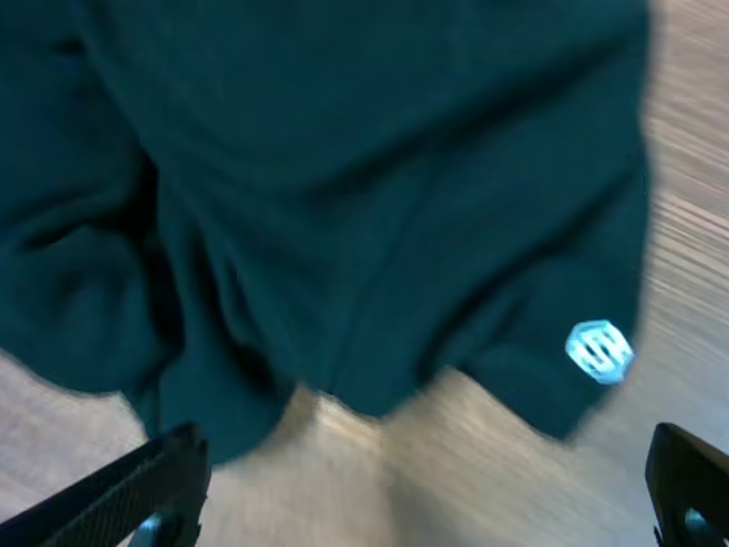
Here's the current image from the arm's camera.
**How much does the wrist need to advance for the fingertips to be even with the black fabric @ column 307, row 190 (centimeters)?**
5.8cm

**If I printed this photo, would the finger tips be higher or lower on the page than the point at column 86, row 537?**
higher

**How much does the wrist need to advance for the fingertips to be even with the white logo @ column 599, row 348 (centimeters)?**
5.7cm

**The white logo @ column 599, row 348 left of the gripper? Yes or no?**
no

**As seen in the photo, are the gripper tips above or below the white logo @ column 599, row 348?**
below

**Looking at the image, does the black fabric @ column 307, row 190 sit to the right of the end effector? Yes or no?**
no

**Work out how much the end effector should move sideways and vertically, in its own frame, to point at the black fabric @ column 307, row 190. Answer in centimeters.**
left: 3.3cm, up: 3.4cm

